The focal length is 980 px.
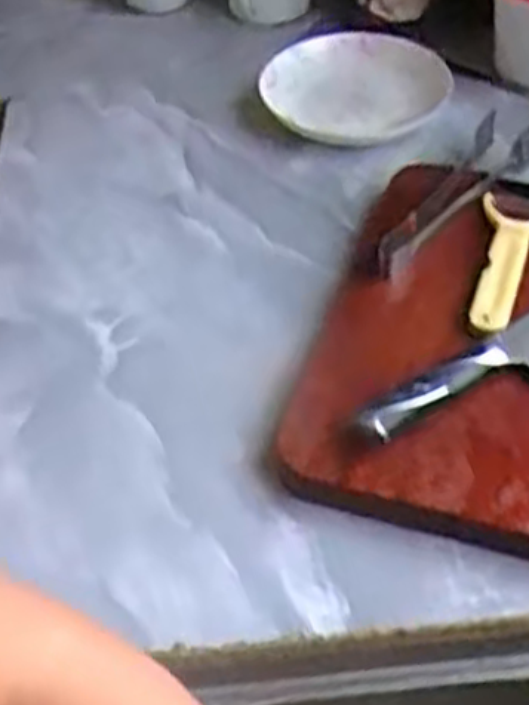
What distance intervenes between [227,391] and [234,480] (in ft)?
0.26

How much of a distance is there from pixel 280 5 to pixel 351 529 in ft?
2.20

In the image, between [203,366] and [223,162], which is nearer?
[203,366]

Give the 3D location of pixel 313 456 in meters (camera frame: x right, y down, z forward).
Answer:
(0.031, 0.066, 0.623)

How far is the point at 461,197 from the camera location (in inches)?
30.65

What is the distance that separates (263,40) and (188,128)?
194 millimetres

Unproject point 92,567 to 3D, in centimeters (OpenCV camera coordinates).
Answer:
(-10.4, 13.1, 59.8)

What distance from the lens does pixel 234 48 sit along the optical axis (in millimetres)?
1050

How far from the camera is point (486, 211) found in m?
0.77

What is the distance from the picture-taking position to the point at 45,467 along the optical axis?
0.65 meters

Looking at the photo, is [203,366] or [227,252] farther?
[227,252]

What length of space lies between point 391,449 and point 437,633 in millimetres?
115

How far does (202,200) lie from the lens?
846 mm

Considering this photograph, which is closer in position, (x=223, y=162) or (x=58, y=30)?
(x=223, y=162)

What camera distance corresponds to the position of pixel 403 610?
56.8 cm

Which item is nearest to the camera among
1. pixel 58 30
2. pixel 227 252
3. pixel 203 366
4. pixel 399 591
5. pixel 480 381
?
pixel 399 591

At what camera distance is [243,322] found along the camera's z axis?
749mm

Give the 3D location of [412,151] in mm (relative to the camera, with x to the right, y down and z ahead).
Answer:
(132, -179, 875)

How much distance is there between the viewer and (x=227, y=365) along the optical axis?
71.8 cm

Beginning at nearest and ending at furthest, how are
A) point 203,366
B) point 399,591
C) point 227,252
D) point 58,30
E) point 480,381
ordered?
point 399,591 → point 480,381 → point 203,366 → point 227,252 → point 58,30

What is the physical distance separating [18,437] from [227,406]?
0.14 metres

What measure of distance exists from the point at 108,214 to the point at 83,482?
28.9 centimetres

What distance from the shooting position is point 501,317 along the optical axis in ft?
2.25
